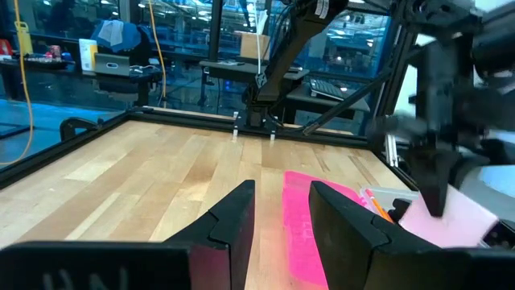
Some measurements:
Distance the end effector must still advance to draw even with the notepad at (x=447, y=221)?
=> 13.8 cm.
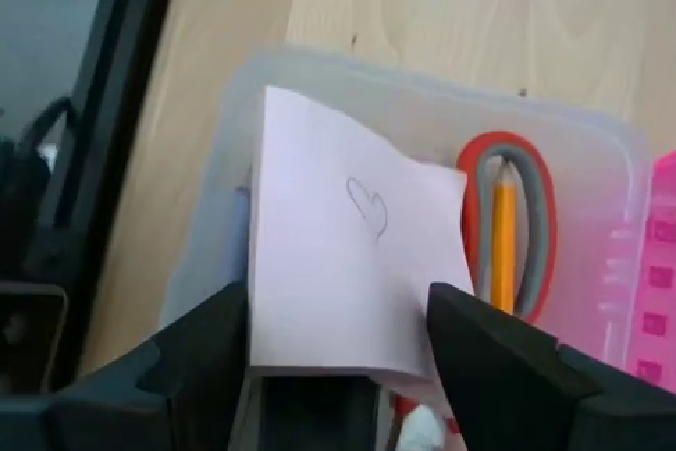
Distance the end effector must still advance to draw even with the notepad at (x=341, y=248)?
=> 0.7 cm.
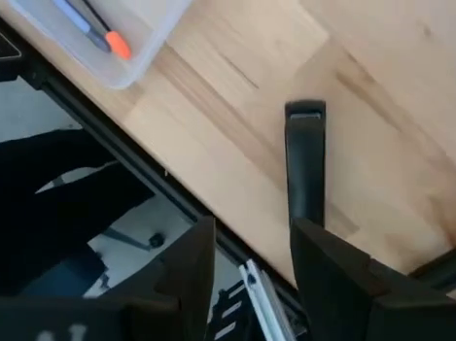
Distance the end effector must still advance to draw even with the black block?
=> 12.2 cm.
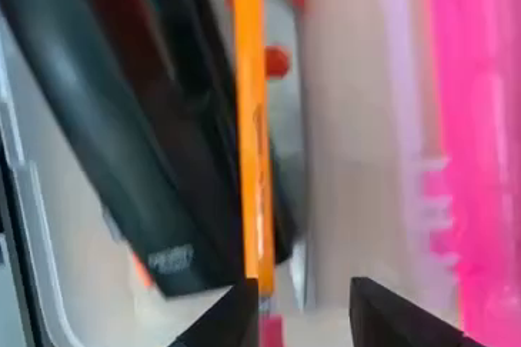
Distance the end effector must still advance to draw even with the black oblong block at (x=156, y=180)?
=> 2.6 cm.
